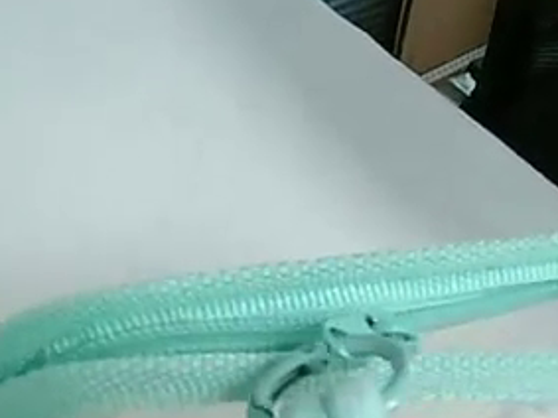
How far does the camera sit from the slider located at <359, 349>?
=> Around 139 millimeters.
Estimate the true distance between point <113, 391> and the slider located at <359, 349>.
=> That's roughly 39 millimeters.
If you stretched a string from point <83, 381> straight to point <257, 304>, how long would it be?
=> approx 30 millimeters
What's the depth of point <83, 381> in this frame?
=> Maybe 142 millimeters.
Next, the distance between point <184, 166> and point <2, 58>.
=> ~125 millimeters
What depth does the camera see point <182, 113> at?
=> 528 millimeters, roughly.
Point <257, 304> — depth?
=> 142 millimeters, roughly.
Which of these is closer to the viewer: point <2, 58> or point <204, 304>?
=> The closer one is point <204, 304>.
